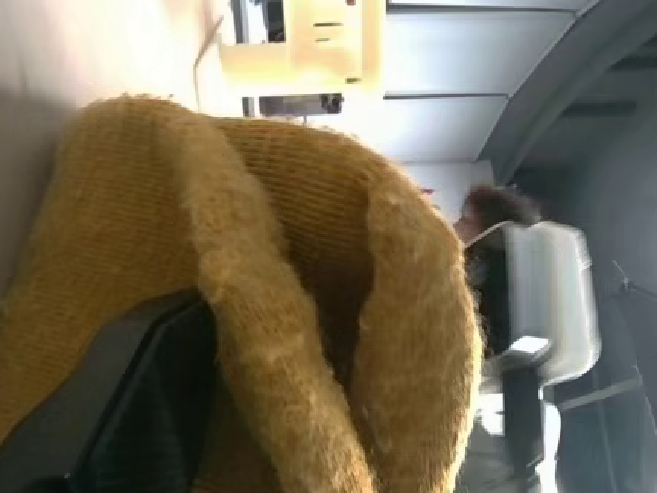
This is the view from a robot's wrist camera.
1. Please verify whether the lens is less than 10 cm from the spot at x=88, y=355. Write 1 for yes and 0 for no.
1
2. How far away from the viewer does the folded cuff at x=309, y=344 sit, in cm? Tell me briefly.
The folded cuff at x=309, y=344 sits 8.2 cm from the camera.
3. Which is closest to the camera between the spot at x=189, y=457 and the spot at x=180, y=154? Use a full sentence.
When the spot at x=189, y=457 and the spot at x=180, y=154 are compared by distance to the camera, the closer is the spot at x=189, y=457.
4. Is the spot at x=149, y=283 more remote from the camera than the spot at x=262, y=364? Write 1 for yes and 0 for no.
1
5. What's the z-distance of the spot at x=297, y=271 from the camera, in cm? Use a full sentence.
Looking through the camera, the spot at x=297, y=271 is about 9.7 cm away.
